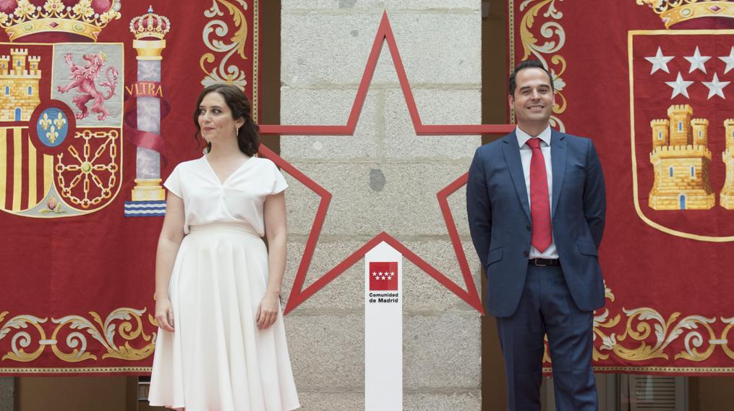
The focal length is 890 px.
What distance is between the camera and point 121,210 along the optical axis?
448cm

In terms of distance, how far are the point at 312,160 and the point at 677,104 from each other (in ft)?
5.99

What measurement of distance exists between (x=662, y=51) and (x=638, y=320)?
4.42ft

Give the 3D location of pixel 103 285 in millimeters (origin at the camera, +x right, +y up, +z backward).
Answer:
(-1316, -399, -4471)

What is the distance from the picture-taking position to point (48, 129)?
4509mm

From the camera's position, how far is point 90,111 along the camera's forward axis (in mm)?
4513

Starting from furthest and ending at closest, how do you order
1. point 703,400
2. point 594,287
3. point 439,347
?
point 703,400
point 439,347
point 594,287

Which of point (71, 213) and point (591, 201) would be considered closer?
point (591, 201)

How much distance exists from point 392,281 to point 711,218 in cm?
162

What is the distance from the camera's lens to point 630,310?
4324mm

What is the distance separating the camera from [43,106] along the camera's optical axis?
14.8 feet

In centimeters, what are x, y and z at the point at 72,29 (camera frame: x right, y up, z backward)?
(-149, 89, -455)

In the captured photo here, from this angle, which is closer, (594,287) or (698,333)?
(594,287)

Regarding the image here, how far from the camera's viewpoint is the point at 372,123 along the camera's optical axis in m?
4.32

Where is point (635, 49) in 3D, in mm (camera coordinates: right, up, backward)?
(1344, 781, -4396)

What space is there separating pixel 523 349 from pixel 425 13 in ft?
5.88

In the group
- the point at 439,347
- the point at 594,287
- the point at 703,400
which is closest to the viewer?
the point at 594,287

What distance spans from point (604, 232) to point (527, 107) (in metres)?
1.16

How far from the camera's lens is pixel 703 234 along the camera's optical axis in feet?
14.1

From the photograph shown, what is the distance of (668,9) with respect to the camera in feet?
14.4

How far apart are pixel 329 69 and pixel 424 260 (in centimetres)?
104

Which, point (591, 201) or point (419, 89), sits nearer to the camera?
point (591, 201)

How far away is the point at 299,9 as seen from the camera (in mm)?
4368
